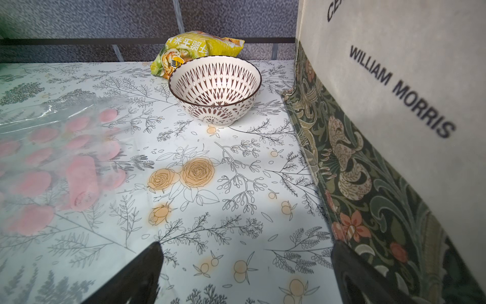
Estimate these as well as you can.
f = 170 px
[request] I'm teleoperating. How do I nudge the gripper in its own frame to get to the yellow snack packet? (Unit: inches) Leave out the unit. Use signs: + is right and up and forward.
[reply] (-3.8, 4.4, 10.7)
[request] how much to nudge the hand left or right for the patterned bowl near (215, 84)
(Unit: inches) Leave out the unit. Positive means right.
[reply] -1.9
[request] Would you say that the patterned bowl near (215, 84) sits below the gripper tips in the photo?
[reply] no
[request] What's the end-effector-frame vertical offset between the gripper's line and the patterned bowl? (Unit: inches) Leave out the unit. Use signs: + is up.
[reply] 2.3
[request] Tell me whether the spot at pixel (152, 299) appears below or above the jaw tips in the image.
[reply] below
